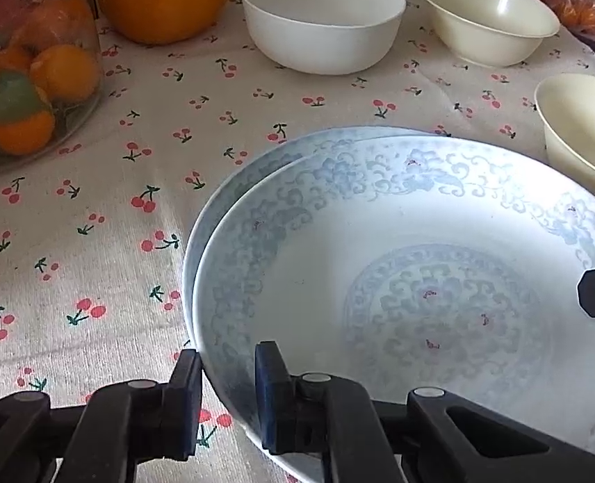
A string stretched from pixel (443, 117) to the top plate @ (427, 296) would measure 150 mm.
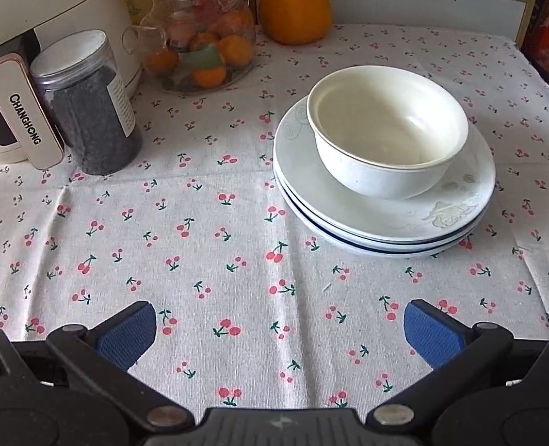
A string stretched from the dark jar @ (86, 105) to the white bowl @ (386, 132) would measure 247 mm.
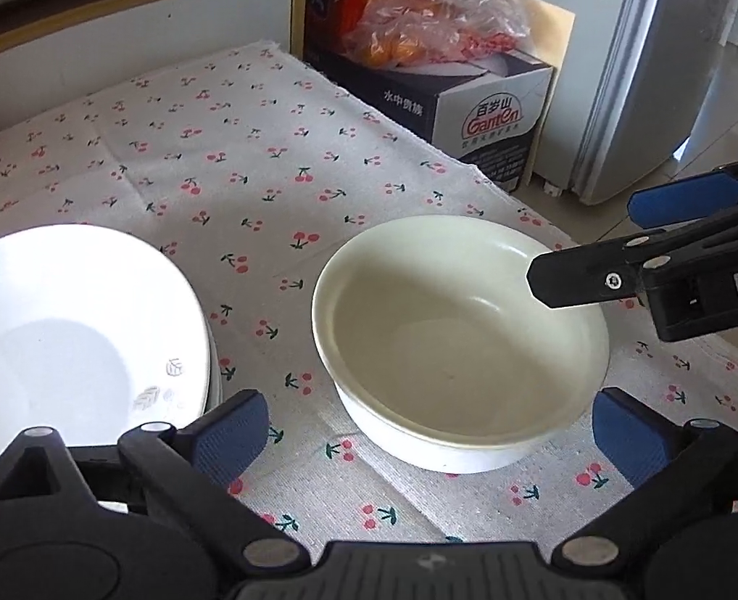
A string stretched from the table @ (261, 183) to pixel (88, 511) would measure 299 mm.
